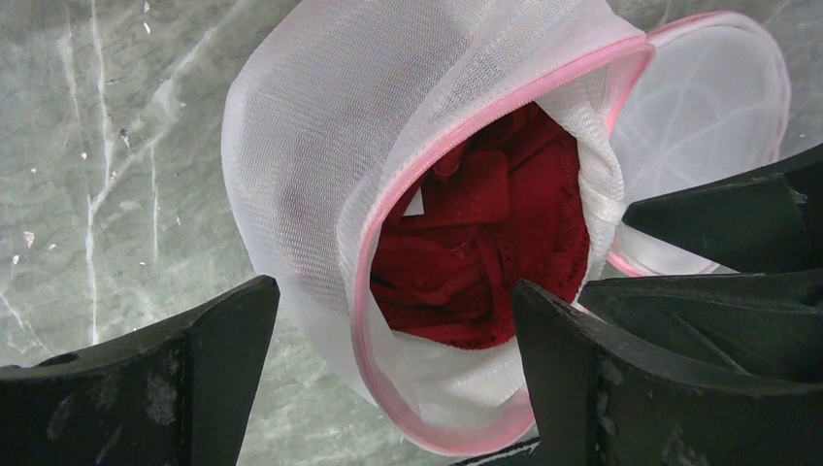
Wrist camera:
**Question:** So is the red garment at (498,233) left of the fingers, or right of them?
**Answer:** Right.

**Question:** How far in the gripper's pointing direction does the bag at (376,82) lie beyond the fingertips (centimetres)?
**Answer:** 5.9 cm.

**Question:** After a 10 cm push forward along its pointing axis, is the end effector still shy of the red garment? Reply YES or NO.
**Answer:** NO.

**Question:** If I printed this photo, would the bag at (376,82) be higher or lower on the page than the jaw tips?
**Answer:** Higher.

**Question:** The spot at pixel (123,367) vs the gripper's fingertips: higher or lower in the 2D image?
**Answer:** Lower.

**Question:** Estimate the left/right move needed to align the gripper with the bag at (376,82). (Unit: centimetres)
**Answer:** 0.7 cm left.

